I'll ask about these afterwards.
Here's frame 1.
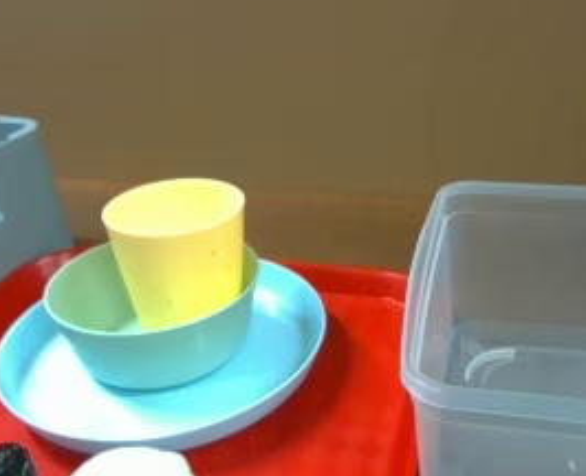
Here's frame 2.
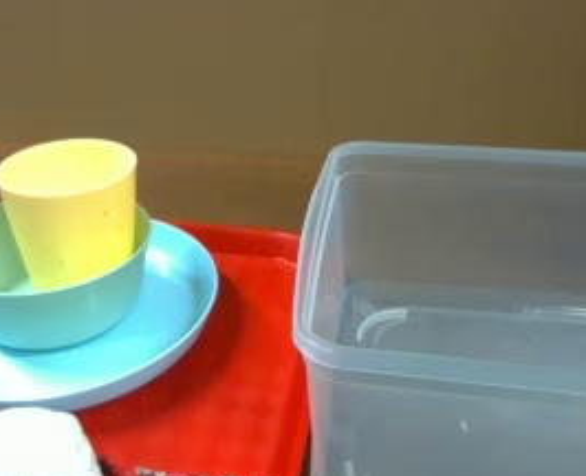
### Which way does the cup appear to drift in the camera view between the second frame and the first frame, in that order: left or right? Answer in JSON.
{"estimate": "right"}

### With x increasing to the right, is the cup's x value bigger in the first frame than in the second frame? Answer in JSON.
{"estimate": "yes"}

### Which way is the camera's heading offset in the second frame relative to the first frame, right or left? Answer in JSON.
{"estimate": "right"}

